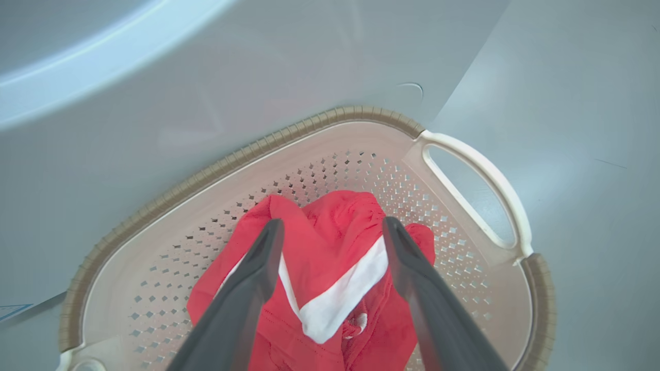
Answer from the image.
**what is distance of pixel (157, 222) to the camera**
That's 14.2 centimeters.

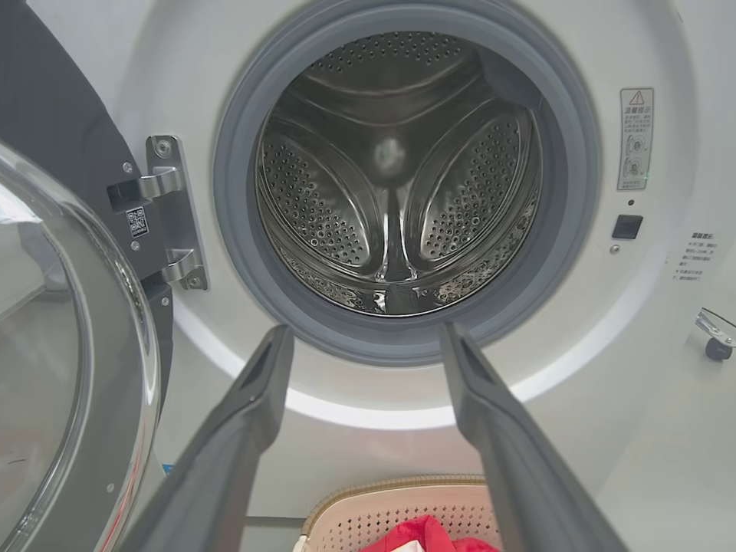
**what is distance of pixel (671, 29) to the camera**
That's 23.2 centimeters.

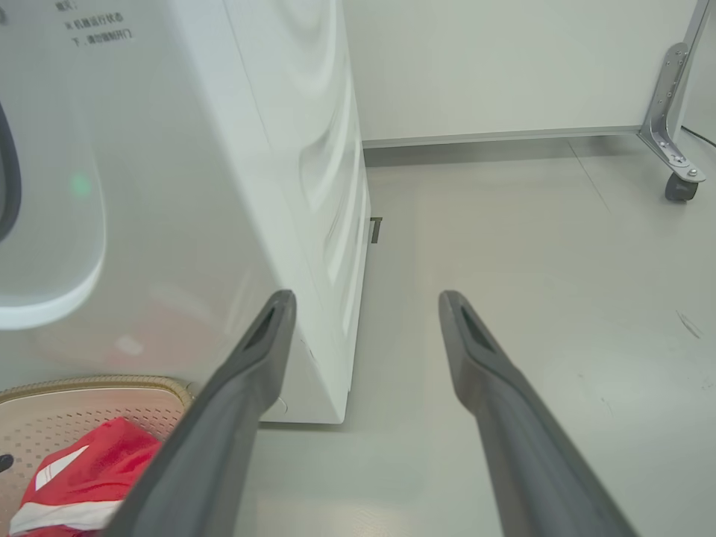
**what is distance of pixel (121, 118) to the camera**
That's 15.0 centimeters.

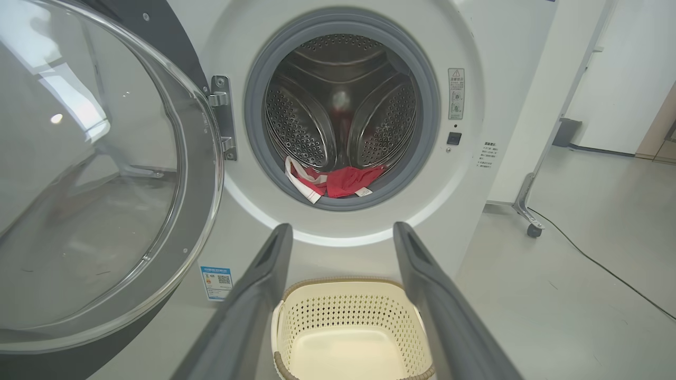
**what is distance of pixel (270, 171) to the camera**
That's 44.3 centimeters.

